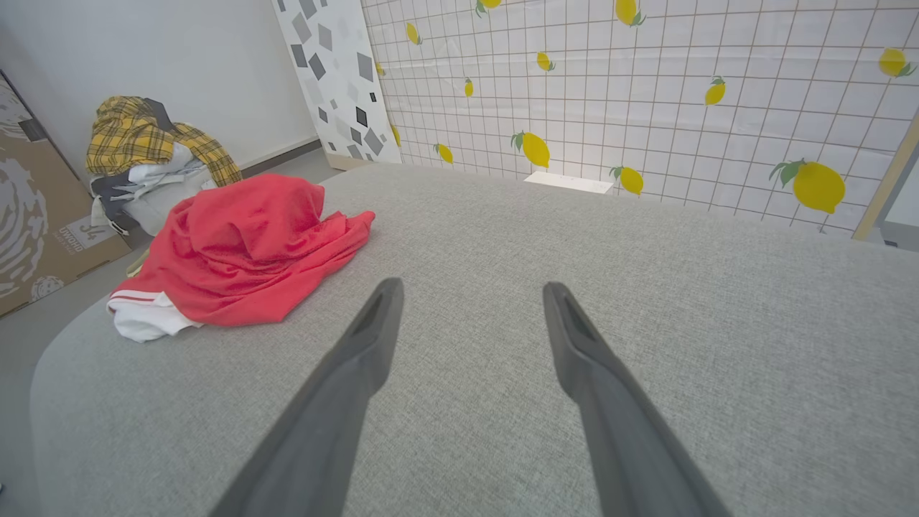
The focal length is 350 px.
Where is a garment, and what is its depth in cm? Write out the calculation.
Pixel: (244, 252)
Opposite edges: (229, 185), (250, 324)
Span in the image = √((250 - 229)² + (324 - 185)²) = 141 px
Physical span ≈ 11.8 cm
Depth = focal length · physical span / span in the image = 350 · 11.8 / 141 = 29.3 cm
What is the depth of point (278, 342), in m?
0.26
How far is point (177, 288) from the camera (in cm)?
28.4
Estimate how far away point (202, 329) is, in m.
0.29
